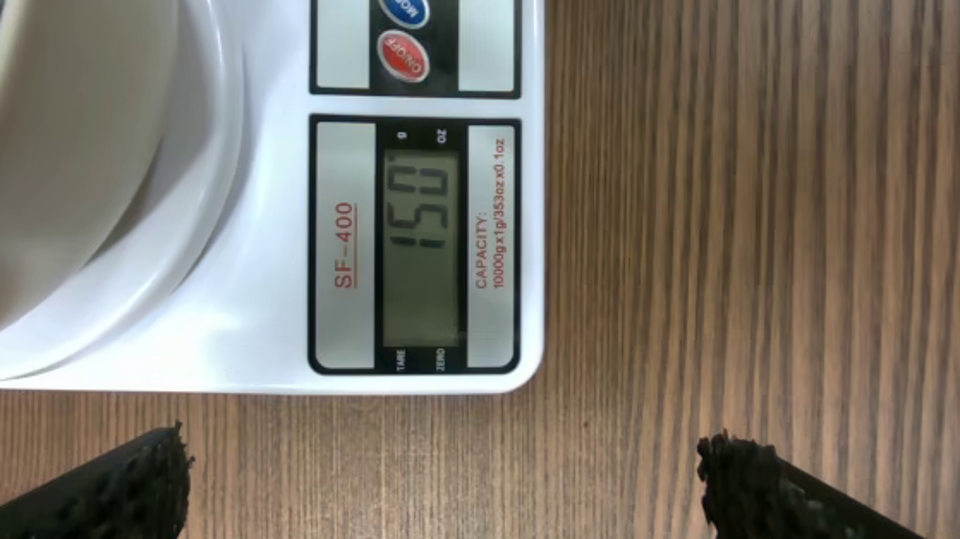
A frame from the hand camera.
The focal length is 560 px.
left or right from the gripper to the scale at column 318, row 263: left
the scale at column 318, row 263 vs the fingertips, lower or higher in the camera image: higher
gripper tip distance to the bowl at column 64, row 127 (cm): 8
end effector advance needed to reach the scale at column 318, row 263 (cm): 6
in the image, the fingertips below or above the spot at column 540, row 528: above
